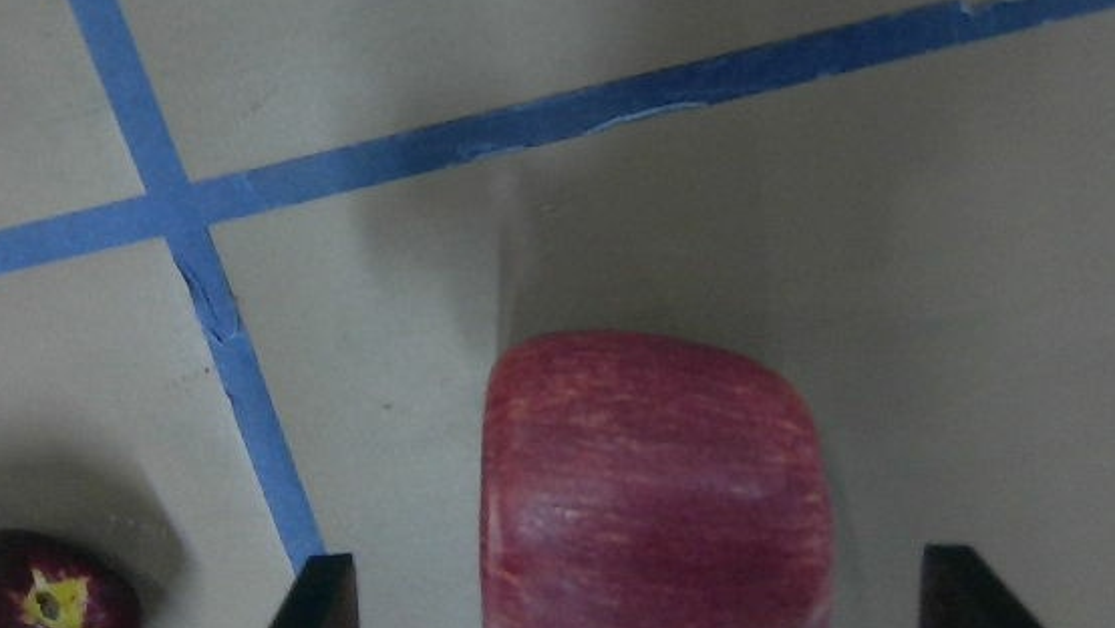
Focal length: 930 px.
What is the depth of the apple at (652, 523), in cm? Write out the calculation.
True size ≈ 6.2 cm
Edges: (482, 523), (830, 523)
Apparent size = 830 - 482 = 348 px
Distance from the camera = focal length · true size / apparent size = 930 · 6.2 / 348 = 16.6 cm
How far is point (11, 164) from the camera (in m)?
0.20
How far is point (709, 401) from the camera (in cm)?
17.3
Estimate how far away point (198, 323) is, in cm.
21.5
